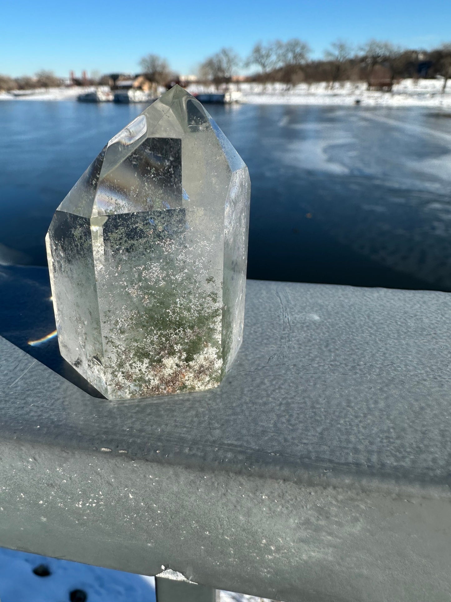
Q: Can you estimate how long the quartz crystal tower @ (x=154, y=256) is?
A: About 3.2 inches
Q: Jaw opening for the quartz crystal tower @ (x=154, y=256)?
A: About 2.1 inches
